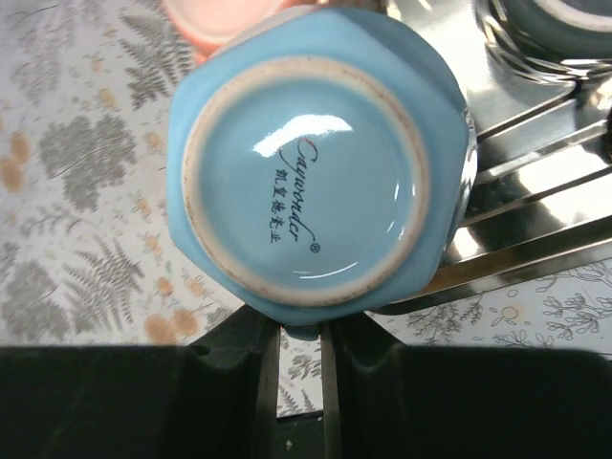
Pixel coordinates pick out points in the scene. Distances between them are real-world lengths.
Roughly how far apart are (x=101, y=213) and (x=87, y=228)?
0.098ft

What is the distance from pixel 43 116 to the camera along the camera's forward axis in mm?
352

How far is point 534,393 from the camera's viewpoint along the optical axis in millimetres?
32

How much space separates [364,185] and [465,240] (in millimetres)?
191

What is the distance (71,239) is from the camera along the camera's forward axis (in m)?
0.390

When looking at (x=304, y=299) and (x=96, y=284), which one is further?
(x=96, y=284)

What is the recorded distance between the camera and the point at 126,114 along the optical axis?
1.023 feet

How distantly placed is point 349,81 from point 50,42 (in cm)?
37.4

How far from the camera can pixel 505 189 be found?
8.59 inches

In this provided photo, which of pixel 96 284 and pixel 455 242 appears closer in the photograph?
pixel 455 242

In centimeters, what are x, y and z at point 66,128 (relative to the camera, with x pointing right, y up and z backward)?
(-22.2, 9.7, -34.5)

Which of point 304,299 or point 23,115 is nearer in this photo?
point 304,299

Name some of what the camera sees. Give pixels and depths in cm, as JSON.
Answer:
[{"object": "upside-down blue mug", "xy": [306, 158], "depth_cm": 6.6}]

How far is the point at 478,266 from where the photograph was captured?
23.4 centimetres

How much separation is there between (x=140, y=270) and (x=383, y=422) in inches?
14.34

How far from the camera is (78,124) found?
33.7cm

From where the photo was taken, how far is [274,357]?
87 mm

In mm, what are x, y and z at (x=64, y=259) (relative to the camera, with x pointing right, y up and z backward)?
(-263, -28, -404)
